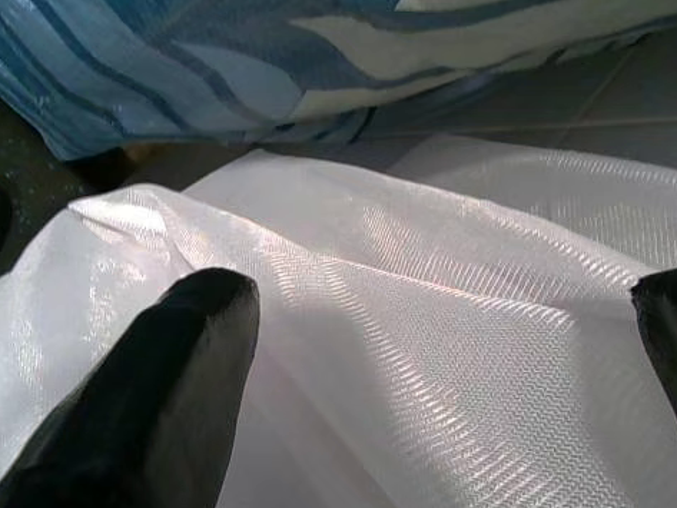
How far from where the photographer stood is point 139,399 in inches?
2.46

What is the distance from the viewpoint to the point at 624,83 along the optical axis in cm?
26.1

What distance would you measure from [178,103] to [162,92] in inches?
0.42

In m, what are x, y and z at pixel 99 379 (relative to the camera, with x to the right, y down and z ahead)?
(-0.027, 0.014, 0.066)

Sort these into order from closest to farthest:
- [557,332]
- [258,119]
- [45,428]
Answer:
[45,428] < [557,332] < [258,119]

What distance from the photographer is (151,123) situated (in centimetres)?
31.1

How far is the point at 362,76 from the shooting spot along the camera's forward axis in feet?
0.697

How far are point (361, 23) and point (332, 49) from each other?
1.00 inches

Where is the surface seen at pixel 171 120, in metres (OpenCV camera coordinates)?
(-0.086, -0.069, 0.302)

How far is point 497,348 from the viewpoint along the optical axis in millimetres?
117

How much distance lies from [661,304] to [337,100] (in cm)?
17.4

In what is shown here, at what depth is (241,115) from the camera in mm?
277

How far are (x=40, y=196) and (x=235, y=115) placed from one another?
39.4 cm

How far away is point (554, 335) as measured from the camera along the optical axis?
0.114 meters

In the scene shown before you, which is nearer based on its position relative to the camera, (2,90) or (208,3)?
(208,3)

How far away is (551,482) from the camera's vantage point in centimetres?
9.5

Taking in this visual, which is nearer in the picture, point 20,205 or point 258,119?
point 258,119

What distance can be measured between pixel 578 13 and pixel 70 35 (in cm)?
19.5

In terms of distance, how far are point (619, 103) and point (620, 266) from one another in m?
0.174

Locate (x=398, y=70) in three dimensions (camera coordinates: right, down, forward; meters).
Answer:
(0.021, -0.064, 0.202)

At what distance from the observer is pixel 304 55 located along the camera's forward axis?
0.211 metres

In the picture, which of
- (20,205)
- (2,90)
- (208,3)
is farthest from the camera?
(20,205)

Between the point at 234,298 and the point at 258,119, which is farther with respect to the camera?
the point at 258,119
